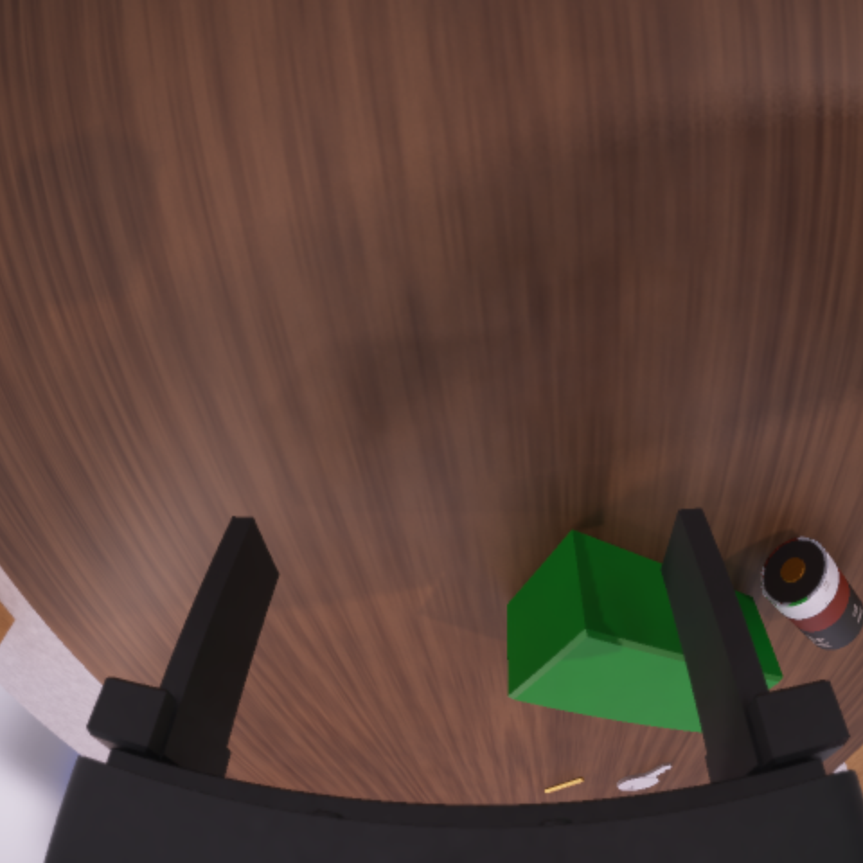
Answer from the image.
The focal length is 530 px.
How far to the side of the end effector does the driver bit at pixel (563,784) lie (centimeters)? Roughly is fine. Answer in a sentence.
With respect to the gripper tips, the lateral displacement of the driver bit at pixel (563,784) is 6 cm to the right.
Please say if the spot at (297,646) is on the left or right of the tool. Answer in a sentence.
With the gripper as reference, the spot at (297,646) sits to the left.
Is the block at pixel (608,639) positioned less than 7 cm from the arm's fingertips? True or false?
true
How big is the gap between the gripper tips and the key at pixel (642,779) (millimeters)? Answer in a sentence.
Distance from the claw tips to the key at pixel (642,779) is estimated at 269 mm.
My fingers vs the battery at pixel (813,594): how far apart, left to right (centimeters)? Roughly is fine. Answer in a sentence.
Relative to the jaws, the side-to-side position of the battery at pixel (813,594) is 11 cm to the right.
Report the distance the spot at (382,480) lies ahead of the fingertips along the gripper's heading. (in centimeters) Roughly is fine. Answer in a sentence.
Moving straight along its axis, the tool tip reaches the level of the spot at (382,480) after 2 cm.
